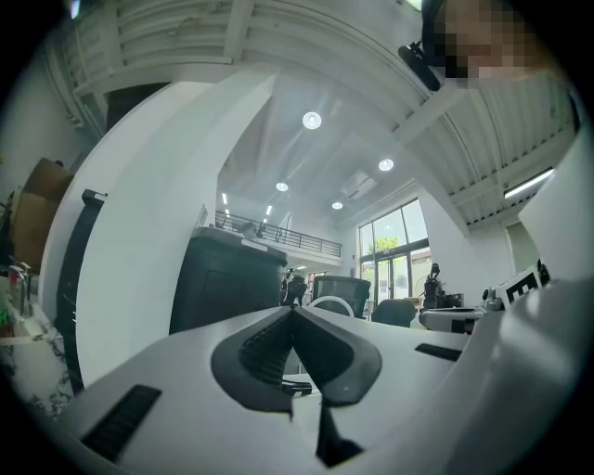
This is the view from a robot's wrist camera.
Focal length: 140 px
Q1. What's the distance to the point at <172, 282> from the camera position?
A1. 370 mm

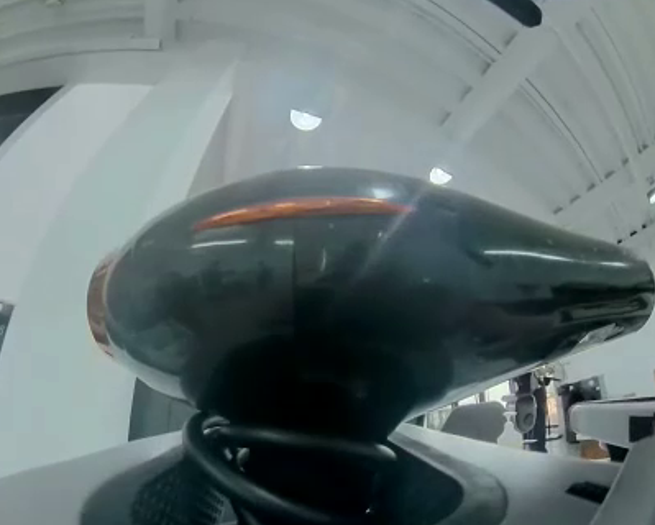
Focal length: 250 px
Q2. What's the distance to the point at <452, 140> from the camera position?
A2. 1616 mm

